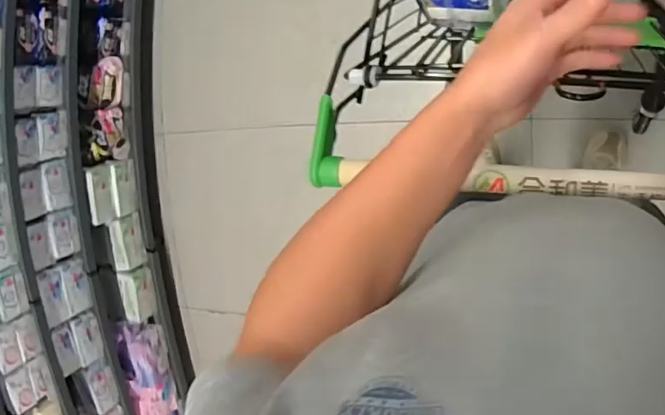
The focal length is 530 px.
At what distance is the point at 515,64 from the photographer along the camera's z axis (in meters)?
0.306

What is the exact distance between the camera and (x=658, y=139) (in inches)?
47.02

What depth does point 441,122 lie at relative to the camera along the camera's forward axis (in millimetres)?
332

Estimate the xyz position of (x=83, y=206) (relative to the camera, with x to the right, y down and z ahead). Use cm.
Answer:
(-76.2, 0.2, 146.6)

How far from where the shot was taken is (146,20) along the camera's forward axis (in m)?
1.656

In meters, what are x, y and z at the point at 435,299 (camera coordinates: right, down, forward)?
(0.062, 0.057, 0.319)

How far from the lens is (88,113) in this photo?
4.995 ft

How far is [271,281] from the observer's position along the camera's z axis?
36.5 centimetres

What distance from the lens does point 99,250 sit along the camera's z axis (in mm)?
1563

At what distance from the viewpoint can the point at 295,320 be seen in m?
0.349

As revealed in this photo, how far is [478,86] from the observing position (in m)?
0.322
